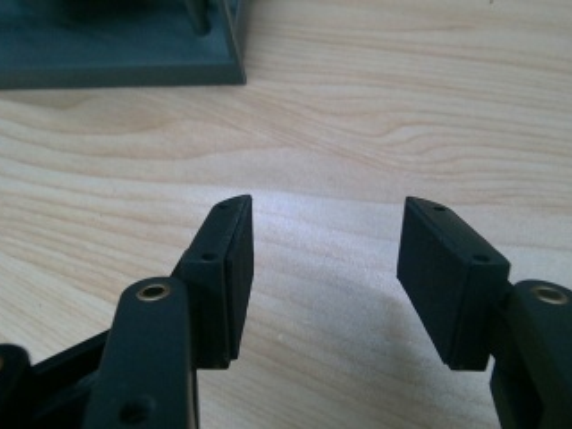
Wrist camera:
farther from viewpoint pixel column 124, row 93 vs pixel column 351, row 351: Pixel column 124, row 93
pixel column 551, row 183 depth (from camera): 13.5cm
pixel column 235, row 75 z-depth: 18.2cm
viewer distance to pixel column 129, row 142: 17.7cm
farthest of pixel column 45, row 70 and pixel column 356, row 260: Pixel column 45, row 70
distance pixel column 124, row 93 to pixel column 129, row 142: 3.4cm
